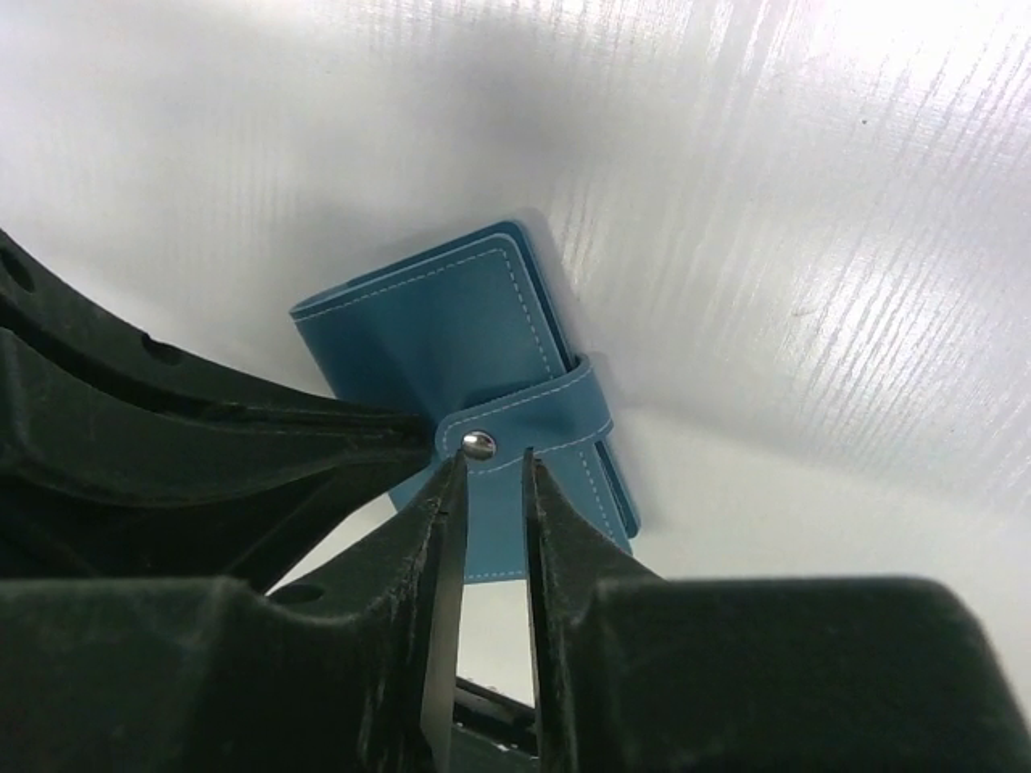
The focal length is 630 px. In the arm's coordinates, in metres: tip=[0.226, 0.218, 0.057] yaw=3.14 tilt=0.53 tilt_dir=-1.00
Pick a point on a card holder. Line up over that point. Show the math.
Card holder: pixel (445, 337)
Spot straight below the gripper: (529, 417)
Offset right in the image ≈ -0.025 m
Offset up in the image ≈ 0.020 m
Image right, in the arm's axes = (cos(yaw), sin(yaw)) = (cos(3.14), sin(3.14)) = (-1.000, 0.002)
Image up, in the arm's axes = (-sin(yaw), cos(yaw)) = (-0.002, -1.000)
Move = offset right × image right + offset up × image up = -0.025 × (-1.000, 0.002) + 0.020 × (-0.002, -1.000) = (0.025, -0.020) m
Target = tip + move = (0.226, 0.218) + (0.025, -0.020) = (0.251, 0.198) m
Distance to move = √(0.025² + (-0.020)²) = 0.032 m
Lined up before moving (within 0.02 m)? 0.032 ≥ 0.02, so no
